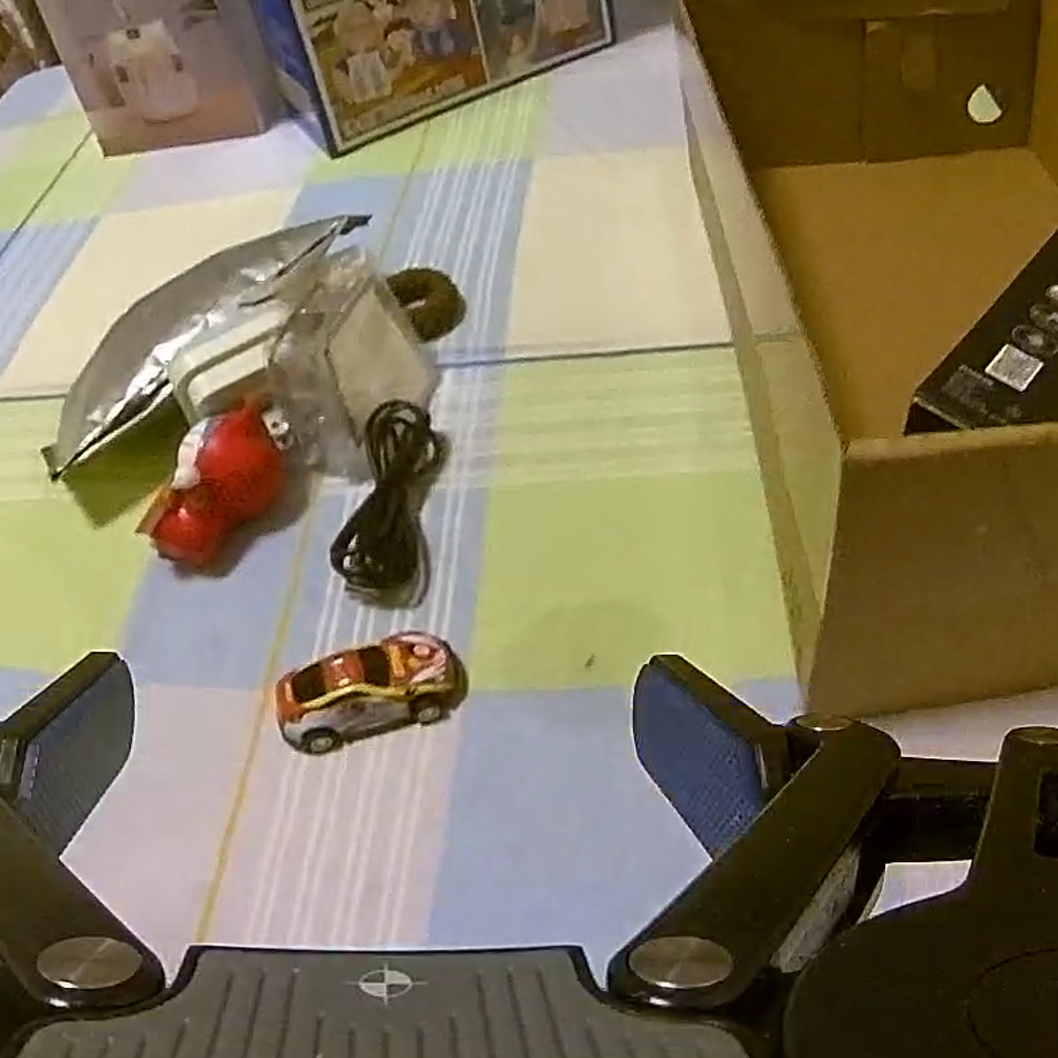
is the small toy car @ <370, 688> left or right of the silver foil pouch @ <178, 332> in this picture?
right
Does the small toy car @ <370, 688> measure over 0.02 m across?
yes
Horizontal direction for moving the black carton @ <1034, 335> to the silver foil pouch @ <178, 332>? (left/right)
left
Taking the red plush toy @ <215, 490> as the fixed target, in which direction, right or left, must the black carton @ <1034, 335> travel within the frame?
left
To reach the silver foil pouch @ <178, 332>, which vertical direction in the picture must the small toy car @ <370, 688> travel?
up
